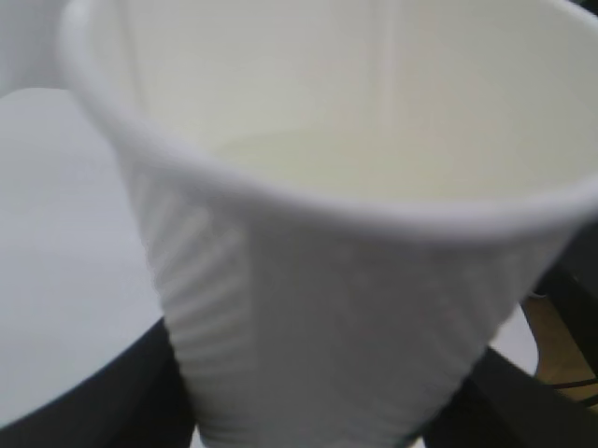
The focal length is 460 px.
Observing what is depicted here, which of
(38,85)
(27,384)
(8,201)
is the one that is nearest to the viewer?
(27,384)

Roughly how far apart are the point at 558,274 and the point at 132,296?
0.963 ft

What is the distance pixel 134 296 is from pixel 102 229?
0.089 m

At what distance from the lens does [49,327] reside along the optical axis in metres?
0.300

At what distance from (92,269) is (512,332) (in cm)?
30.3

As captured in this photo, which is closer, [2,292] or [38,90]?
[2,292]

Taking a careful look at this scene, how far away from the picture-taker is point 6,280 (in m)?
0.333

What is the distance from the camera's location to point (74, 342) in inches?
11.48

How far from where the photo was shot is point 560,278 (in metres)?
0.312

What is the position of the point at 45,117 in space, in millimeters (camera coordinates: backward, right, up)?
(-547, -299, 108)

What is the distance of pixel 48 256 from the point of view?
0.356m

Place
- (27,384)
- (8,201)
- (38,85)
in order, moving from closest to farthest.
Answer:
1. (27,384)
2. (8,201)
3. (38,85)

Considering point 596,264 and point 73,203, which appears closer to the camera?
point 596,264

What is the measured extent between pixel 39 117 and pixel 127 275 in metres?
0.313

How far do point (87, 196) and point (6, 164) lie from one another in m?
0.108

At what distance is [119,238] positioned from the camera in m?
0.377

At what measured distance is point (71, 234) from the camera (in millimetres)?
377

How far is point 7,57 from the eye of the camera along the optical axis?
20.13 inches

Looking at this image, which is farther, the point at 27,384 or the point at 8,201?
the point at 8,201

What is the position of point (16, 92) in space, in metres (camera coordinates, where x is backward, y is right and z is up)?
(-0.583, -0.355, 0.146)

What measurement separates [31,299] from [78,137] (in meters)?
0.244

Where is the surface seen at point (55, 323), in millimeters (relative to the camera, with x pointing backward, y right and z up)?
(-304, -159, -75)

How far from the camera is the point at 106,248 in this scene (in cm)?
36.7
